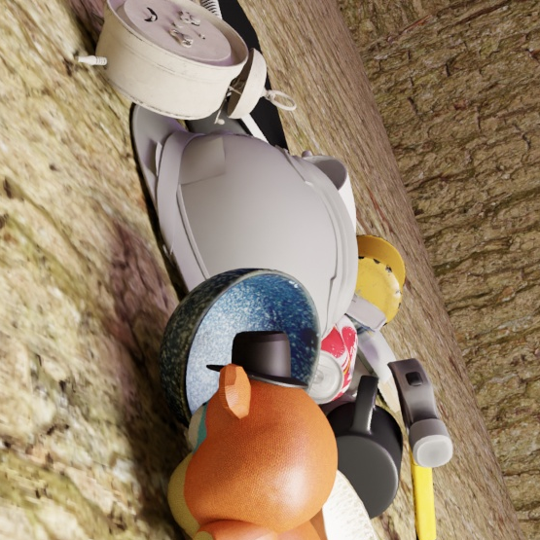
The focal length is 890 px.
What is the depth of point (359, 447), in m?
0.724
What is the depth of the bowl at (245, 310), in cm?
55.3
